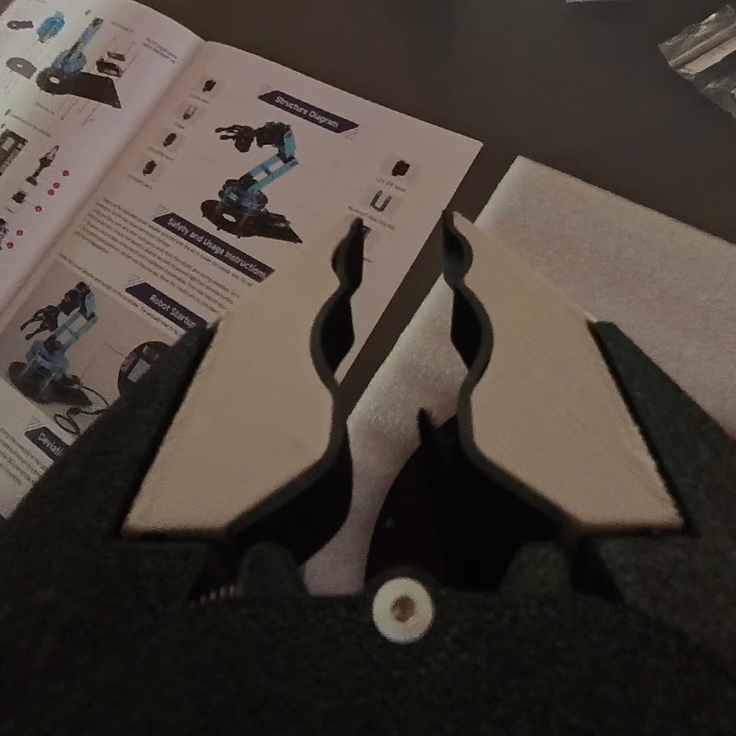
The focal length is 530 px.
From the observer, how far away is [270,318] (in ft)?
0.32

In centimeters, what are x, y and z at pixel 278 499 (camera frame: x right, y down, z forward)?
(-1.1, 1.5, 7.1)

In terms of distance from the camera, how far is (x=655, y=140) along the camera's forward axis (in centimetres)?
22.6

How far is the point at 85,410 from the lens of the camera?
0.30 metres

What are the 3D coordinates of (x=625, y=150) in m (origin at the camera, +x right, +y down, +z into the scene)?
(0.124, -0.104, 0.230)

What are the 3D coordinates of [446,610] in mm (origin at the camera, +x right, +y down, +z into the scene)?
(8, 23, 56)

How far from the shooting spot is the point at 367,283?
10.25 inches

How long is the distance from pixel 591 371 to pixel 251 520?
0.05 metres

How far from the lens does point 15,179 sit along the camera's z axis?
0.34 meters

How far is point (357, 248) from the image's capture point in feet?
0.42

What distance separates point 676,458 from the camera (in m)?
0.07

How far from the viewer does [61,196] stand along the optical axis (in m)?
0.33

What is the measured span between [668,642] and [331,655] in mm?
31

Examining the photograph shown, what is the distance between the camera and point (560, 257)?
0.23 metres

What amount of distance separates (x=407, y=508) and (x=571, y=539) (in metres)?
0.17
